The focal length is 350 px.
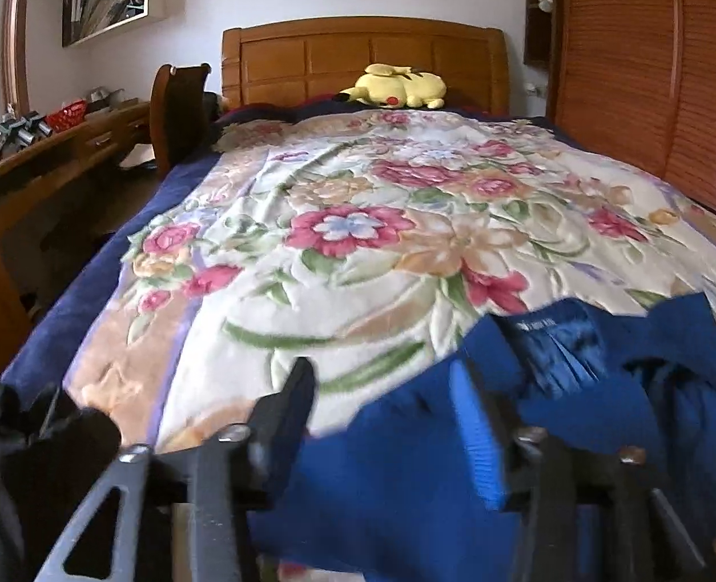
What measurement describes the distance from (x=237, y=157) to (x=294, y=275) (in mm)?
703

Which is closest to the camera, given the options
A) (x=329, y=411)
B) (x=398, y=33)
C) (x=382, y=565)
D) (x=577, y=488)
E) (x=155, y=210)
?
(x=577, y=488)

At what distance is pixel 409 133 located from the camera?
1.157 m

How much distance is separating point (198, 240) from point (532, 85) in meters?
1.928

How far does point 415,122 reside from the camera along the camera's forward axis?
4.047ft

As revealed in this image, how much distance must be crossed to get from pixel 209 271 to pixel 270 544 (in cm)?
37.0

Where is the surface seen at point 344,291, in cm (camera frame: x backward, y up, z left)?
(-41.4, 0.0, 1.6)

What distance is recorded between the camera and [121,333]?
0.354 meters

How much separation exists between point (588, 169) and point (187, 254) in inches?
38.81

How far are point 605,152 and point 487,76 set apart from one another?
0.758 m

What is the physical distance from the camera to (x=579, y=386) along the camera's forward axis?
0.271 metres

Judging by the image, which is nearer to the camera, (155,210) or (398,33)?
(155,210)

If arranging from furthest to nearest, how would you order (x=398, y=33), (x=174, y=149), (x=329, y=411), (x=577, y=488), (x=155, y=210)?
1. (x=398, y=33)
2. (x=174, y=149)
3. (x=155, y=210)
4. (x=329, y=411)
5. (x=577, y=488)

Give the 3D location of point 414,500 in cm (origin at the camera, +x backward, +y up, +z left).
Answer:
(-18.4, -12.6, -3.2)

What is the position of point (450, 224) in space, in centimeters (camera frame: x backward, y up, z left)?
(-55.5, 10.9, -15.0)

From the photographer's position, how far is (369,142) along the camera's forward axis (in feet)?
3.459

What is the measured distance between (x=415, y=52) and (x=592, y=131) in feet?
2.905

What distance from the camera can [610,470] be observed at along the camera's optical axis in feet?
0.181

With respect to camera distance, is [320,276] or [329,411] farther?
[320,276]

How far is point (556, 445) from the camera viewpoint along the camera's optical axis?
0.217 feet

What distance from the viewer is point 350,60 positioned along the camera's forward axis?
4.488ft

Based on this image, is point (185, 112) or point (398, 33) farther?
point (398, 33)

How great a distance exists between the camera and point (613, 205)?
0.620m
